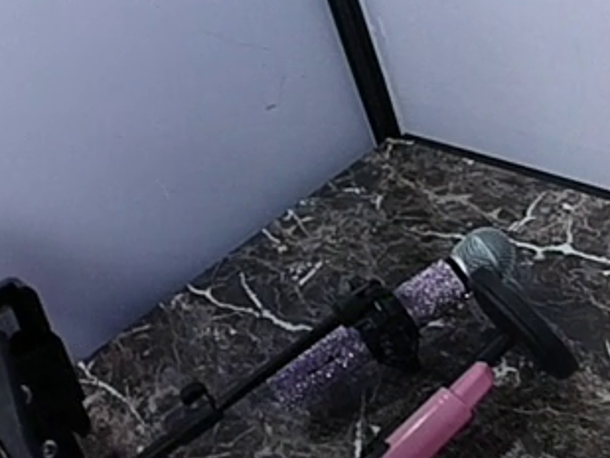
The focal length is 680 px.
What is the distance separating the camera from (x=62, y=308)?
0.784 meters

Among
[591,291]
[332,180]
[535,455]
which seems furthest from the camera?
[332,180]

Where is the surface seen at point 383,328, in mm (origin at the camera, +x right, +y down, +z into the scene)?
(60, 77, 514)

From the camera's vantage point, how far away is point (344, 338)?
0.540m

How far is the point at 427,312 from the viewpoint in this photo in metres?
0.557

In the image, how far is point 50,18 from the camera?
2.223 ft

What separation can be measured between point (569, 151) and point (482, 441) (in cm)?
36.7

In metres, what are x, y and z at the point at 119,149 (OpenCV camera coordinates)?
(-0.218, -0.090, 0.771)

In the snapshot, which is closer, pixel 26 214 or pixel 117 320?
pixel 26 214

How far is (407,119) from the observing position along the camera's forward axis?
940 mm

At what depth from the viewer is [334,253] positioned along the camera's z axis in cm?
76.4

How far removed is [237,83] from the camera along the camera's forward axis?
2.740 ft

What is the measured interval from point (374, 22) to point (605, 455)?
0.626 m

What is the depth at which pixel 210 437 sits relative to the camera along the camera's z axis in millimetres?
600

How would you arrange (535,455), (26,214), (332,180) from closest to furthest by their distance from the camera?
(535,455), (26,214), (332,180)

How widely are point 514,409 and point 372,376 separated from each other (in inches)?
5.37

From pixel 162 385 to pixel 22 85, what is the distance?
0.350m

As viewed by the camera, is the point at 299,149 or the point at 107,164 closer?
the point at 107,164

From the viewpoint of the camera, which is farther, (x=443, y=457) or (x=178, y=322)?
(x=178, y=322)

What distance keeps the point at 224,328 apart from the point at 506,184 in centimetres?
35.6

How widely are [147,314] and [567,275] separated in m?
0.476

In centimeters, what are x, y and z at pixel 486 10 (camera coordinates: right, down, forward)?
(19.5, -23.7, 68.9)

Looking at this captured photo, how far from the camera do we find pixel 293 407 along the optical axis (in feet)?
1.954
